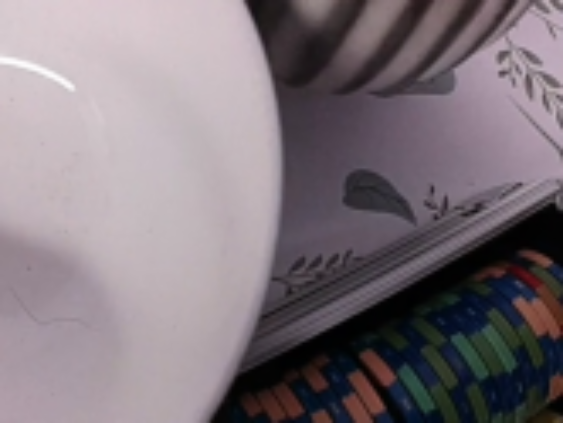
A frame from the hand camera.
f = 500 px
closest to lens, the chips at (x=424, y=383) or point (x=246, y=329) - point (x=246, y=329)
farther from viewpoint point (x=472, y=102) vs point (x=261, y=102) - point (x=472, y=102)
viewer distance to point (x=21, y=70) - 4.1 inches
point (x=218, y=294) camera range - 2.8 inches
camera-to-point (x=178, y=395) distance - 2.6 inches
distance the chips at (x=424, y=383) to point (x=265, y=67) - 2.7 inches
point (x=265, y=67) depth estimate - 2.6 inches
